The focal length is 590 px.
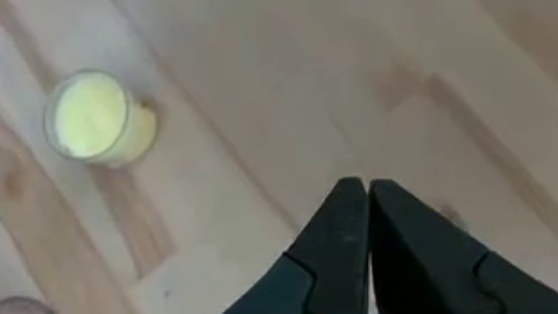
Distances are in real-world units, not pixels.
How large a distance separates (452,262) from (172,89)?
310 mm

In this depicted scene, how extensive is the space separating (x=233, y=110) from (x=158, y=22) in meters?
0.08

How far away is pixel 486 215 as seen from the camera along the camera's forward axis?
1.033 ft

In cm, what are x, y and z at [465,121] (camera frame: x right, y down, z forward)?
(10.5, -2.0, 32.3)

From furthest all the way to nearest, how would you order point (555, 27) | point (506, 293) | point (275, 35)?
point (275, 35) → point (555, 27) → point (506, 293)

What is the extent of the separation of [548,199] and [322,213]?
26.0cm

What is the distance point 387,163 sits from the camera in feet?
1.08

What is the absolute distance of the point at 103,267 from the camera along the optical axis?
36.1 cm

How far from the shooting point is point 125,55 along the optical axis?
0.38 m

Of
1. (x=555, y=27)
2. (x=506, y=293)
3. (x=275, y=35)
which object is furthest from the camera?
(x=275, y=35)

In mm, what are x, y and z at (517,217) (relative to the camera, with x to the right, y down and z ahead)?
(129, 32, 311)

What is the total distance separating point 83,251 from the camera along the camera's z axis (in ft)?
1.20

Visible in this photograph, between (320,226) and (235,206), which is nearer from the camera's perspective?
(320,226)

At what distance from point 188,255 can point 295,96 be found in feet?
0.36

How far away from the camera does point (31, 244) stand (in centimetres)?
37.3

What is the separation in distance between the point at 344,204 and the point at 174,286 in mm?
274

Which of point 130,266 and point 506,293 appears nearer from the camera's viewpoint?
point 506,293

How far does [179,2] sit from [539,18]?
21.8 cm

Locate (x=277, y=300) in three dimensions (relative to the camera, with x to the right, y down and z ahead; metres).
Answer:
(0.000, 0.015, 0.065)

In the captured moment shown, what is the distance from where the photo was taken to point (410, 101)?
0.33 m

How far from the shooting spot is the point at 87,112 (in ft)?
1.09

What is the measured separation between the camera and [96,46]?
14.97 inches

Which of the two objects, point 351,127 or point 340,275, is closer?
point 340,275
